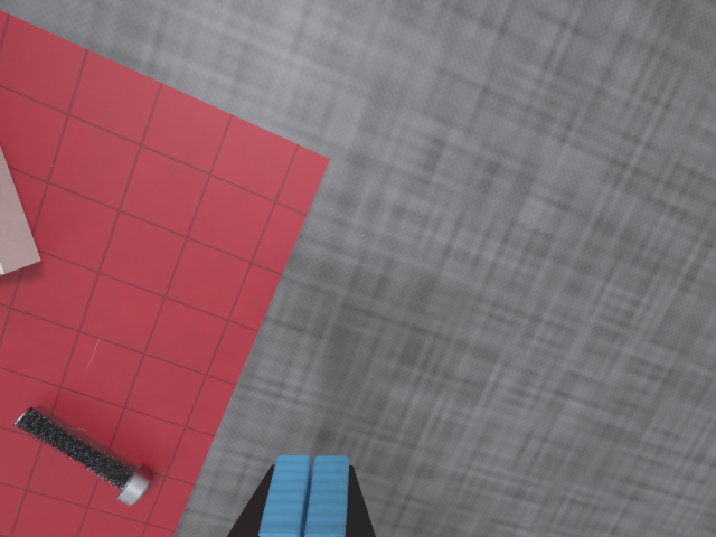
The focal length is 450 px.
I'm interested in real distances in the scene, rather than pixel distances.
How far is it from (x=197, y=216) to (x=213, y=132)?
0.114 ft

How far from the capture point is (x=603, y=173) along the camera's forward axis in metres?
0.20

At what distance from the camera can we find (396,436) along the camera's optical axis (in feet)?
0.73

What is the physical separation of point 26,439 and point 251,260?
0.13 metres

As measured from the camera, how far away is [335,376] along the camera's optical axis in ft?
0.69

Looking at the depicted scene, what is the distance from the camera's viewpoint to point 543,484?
23.7cm

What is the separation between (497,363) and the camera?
21.7 centimetres

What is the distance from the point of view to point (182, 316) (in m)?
0.20

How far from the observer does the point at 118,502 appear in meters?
0.22

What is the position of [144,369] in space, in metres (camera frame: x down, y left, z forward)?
(0.045, 0.096, 0.201)

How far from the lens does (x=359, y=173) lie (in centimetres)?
19.1

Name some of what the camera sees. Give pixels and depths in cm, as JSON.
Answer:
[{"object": "bolt", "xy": [87, 457], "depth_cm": 19.8}]

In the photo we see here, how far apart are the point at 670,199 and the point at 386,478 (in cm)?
19.0

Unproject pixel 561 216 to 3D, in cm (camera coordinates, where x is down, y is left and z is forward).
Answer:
(-2.3, -9.2, 20.3)

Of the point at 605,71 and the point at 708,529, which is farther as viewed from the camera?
the point at 708,529

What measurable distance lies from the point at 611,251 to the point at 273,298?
0.516ft

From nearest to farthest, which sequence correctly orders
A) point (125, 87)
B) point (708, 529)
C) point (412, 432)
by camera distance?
point (125, 87)
point (412, 432)
point (708, 529)

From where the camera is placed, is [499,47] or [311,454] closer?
[499,47]
